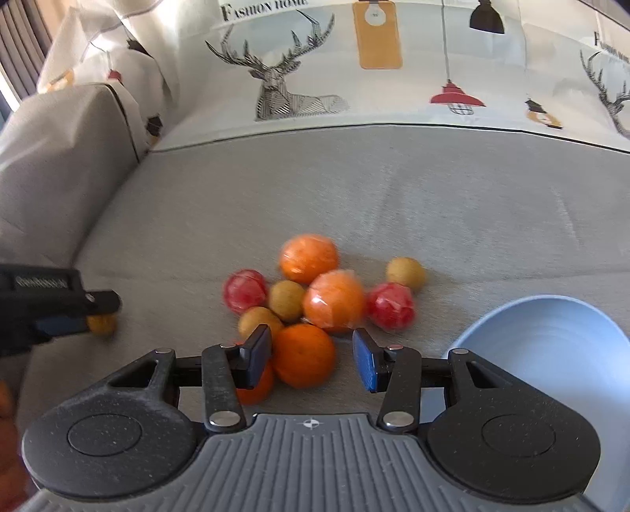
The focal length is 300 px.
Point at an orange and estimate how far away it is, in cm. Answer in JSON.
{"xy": [302, 358], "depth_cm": 15.8}
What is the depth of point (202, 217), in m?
0.269
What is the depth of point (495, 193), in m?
0.231
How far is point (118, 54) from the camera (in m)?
0.281
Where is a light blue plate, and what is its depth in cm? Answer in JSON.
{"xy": [558, 344], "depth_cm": 14.5}
